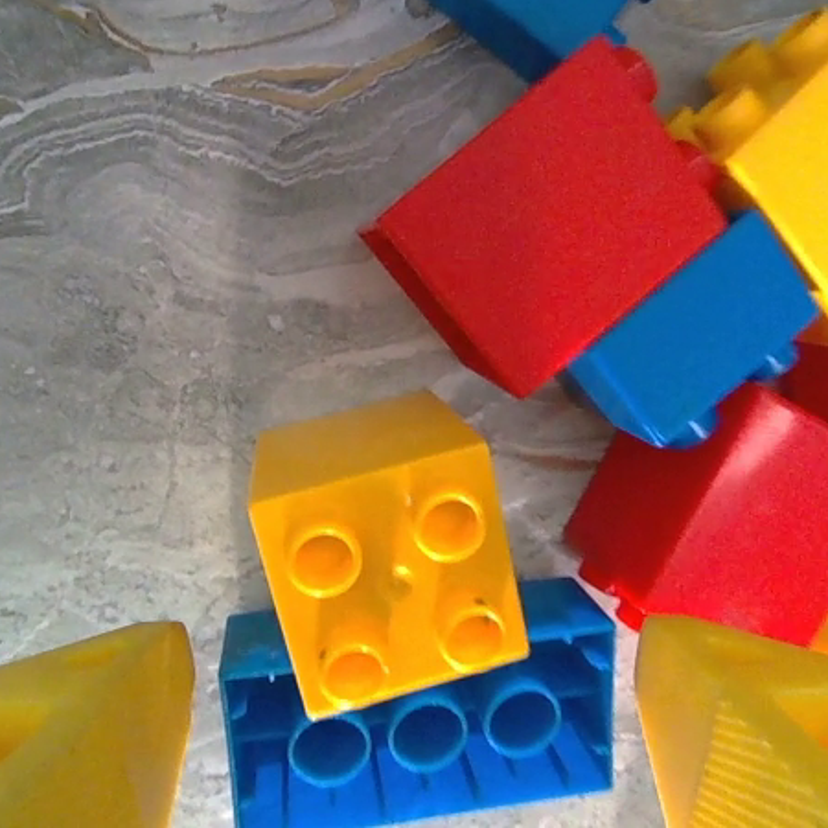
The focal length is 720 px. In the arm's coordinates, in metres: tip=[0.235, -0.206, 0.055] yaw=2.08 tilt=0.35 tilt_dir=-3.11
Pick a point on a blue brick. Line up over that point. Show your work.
Blue brick: at (418, 755)
Where the gripper would land: (410, 657)
Offset right in the picture ≈ 0.005 m
Offset up in the picture ≈ -0.029 m
Picture right, in the arm's axes = (cos(yaw), sin(yaw)) = (cos(2.08), sin(2.08)) = (-0.487, 0.873)
Picture up, in the arm's axes = (-sin(yaw), cos(yaw)) = (-0.873, -0.487)
Move = offset right · picture right + offset up · picture up = 0.005 · (-0.487, 0.873) + (-0.029) · (-0.873, -0.487) = (0.023, 0.018) m
New position = tip + move = (0.235, -0.206) + (0.023, 0.018) = (0.258, -0.188) m
Length of the move = √(0.023² + 0.018²) = 0.029 m
Lined up to begin with (within 0.02 m)? 0.029 ≥ 0.02, so no
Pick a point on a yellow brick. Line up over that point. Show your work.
Yellow brick: at (374, 501)
Where the gripper would land: (410, 657)
Offset right in the picture ≈ -0.004 m
Offset up in the picture ≈ 0.021 m
Picture right, in the arm's axes = (cos(yaw), sin(yaw)) = (cos(2.08), sin(2.08)) = (-0.487, 0.873)
Picture up, in the arm's axes = (-sin(yaw), cos(yaw)) = (-0.873, -0.487)
Move = offset right · picture right + offset up · picture up = -0.004 · (-0.487, 0.873) + 0.021 · (-0.873, -0.487) = (-0.016, -0.014) m
New position = tip + move = (0.235, -0.206) + (-0.016, -0.014) = (0.219, -0.220) m
Length of the move = √((-0.016)² + (-0.014)²) = 0.021 m
Lined up to begin with (within 0.02 m)? 0.021 ≥ 0.02, so no
